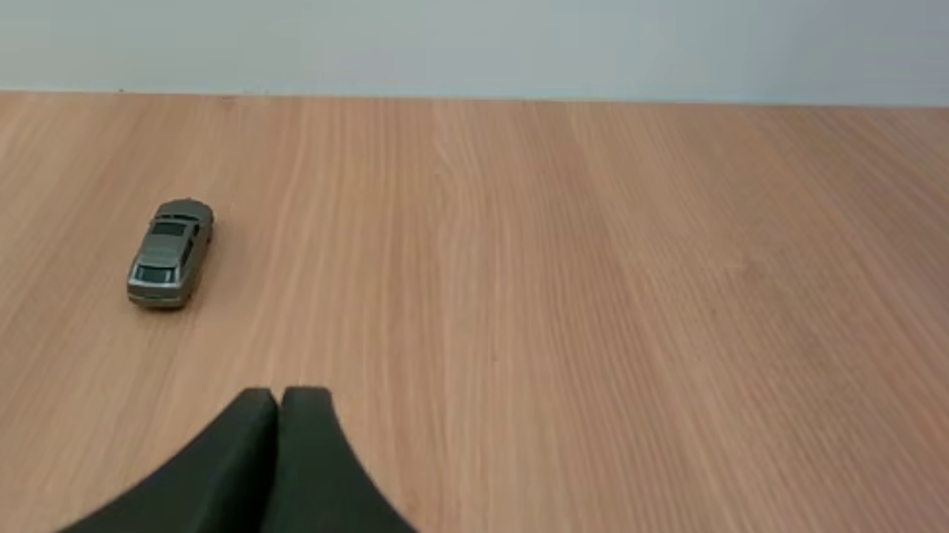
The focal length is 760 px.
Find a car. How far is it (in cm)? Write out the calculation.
Pixel: (170, 252)
Endpoints: (141, 243), (202, 265)
Span in the image = √((202 - 141)² + (265 - 243)²) = 65 px
Real span ≈ 2.7 cm
Depth = focal length × real span / span in the image = 760 × 2.7 / 65 = 31.6 cm
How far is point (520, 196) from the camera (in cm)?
39.5
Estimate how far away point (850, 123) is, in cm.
46.0
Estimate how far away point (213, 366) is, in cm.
29.6
